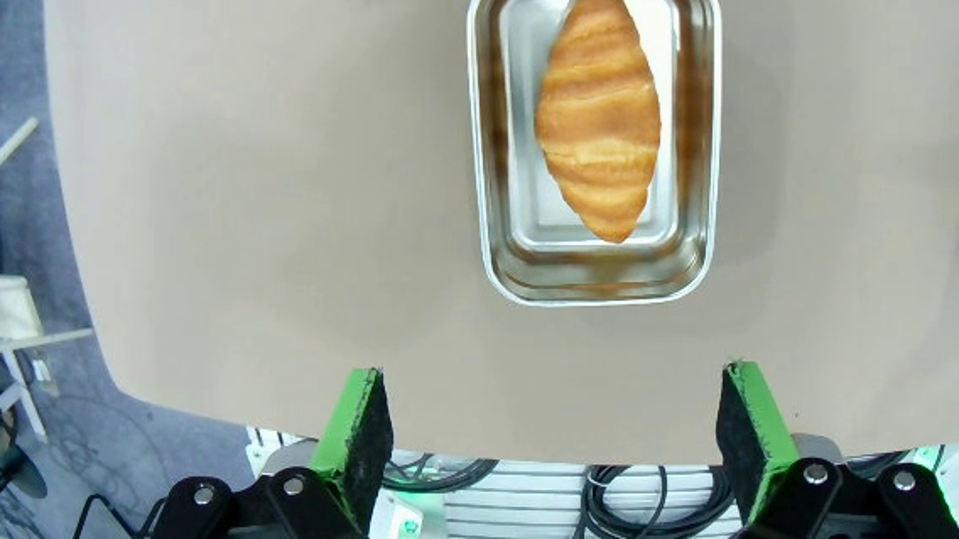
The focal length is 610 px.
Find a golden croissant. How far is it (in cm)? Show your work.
Location: (598, 120)
Edge pixels: (541, 100), (658, 122)
Size in pixels = sqrt((658 - 541)^2 + (122 - 100)^2) = 119 px
Real size: about 6.4 cm
Distance = focal length * real size / size in pixels = 610 * 6.4 / 119 = 32.8 cm
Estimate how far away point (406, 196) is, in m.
0.382
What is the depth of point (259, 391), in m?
0.445
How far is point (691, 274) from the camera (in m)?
0.341
